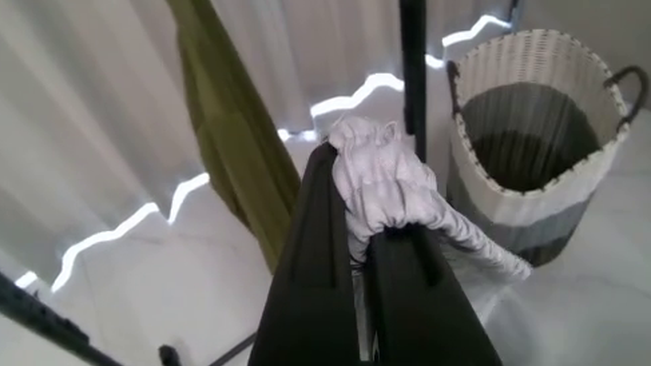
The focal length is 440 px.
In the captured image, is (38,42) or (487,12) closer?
(38,42)

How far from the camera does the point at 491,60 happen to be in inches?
42.01

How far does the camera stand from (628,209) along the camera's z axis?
1.20 meters

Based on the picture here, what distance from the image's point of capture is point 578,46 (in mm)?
990

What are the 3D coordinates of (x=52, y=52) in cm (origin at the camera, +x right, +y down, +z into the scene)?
(-66.7, -31.8, 101.5)

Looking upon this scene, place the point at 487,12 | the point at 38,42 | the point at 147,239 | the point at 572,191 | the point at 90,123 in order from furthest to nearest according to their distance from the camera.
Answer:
the point at 487,12, the point at 147,239, the point at 90,123, the point at 38,42, the point at 572,191

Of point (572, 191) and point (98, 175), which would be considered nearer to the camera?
point (572, 191)

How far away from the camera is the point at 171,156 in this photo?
1.44 meters

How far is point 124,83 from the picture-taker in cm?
118.2

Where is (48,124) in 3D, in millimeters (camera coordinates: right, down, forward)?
(-742, -155, 1123)

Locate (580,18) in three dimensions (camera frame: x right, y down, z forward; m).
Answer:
(0.862, -0.558, 1.466)

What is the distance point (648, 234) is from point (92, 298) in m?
1.56

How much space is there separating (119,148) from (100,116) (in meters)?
0.12

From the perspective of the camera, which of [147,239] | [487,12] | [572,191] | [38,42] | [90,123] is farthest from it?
[487,12]

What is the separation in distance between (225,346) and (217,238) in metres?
0.35

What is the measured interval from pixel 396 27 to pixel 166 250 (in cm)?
112.5

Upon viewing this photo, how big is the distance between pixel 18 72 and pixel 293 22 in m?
0.77

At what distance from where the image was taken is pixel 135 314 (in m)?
1.24

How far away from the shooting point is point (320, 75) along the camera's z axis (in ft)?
5.13

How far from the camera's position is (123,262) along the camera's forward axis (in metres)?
1.36

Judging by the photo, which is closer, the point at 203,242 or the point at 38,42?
the point at 38,42

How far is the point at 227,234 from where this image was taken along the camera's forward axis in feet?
4.51

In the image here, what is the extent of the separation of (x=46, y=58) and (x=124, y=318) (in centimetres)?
73.9
